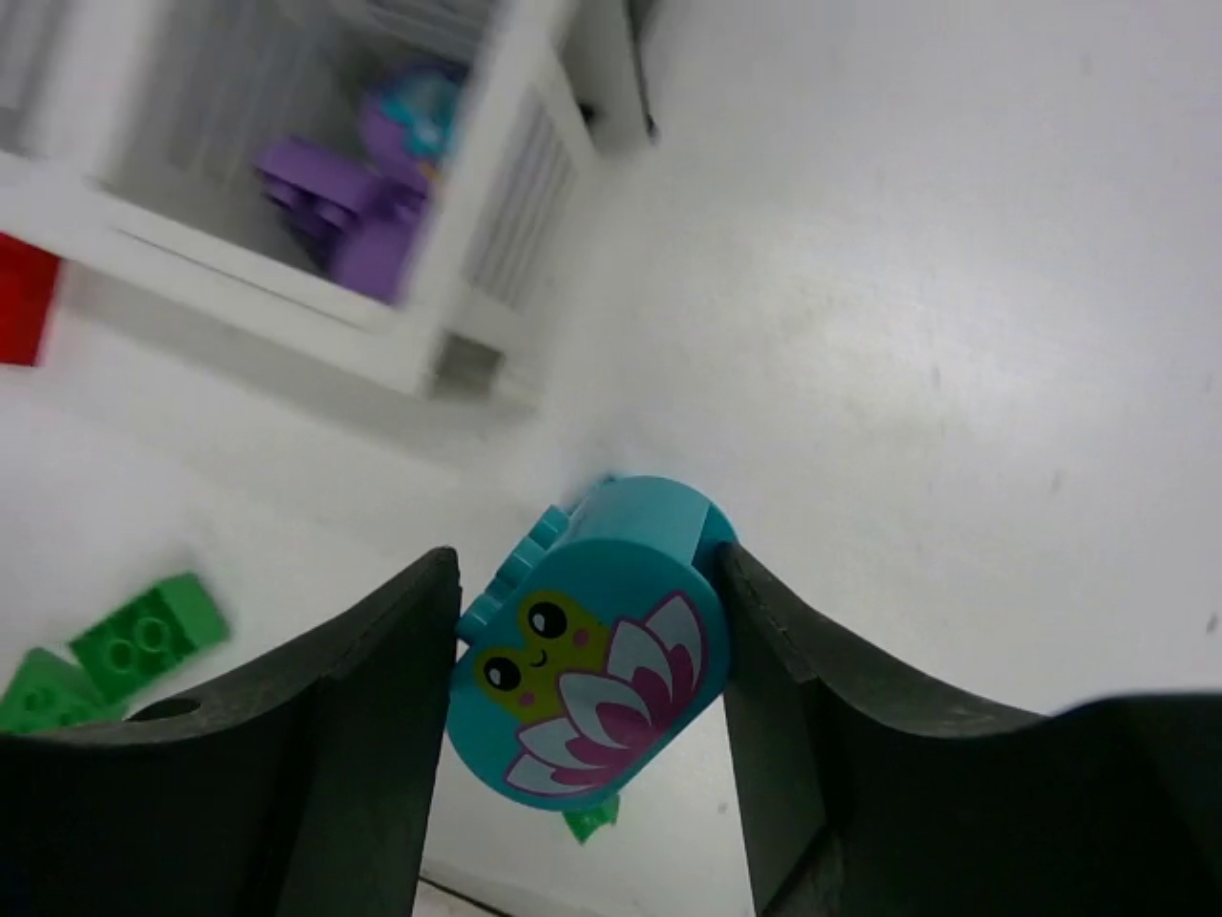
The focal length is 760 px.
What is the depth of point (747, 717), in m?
0.114
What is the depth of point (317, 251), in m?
0.227
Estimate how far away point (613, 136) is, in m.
0.275
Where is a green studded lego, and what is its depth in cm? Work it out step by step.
Pixel: (172, 621)
Edge pixels: (89, 675), (211, 599)
Size in pixels = √((211 - 89)² + (675 - 599)²) = 144 px
Real size ≈ 5.2 cm
Depth = focal length × real size / size in pixels = 760 × 5.2 / 144 = 27.4 cm
